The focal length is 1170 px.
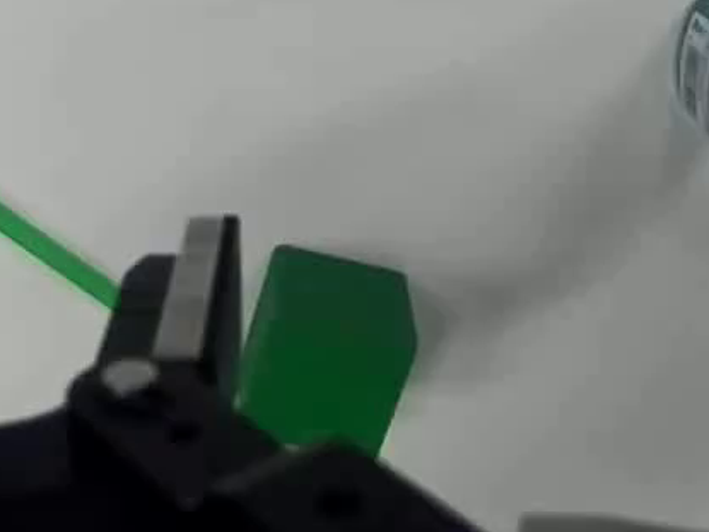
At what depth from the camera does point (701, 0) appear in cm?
38.2

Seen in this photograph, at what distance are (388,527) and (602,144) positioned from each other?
1.102ft

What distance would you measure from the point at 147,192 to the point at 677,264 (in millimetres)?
194

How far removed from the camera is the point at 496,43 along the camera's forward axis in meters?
0.389

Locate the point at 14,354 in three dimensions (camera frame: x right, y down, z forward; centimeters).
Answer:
(-12.6, 3.2, 43.5)

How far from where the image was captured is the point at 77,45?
0.381 meters

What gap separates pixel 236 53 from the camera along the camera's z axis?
15.18 inches

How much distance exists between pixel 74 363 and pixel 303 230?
101 millimetres

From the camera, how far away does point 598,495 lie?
0.483 m

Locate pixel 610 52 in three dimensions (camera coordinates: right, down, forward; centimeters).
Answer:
(8.7, -7.3, 39.3)

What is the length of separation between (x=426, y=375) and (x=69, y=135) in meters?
0.161

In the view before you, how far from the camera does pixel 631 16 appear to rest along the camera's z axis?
15.24 inches

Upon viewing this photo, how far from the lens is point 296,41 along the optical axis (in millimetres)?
385

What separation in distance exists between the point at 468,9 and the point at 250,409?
15.0 centimetres

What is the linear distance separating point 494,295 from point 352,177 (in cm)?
7.2

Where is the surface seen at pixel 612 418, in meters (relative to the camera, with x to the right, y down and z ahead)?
(0.100, 0.058, 0.466)

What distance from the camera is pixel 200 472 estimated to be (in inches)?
4.08

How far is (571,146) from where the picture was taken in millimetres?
409
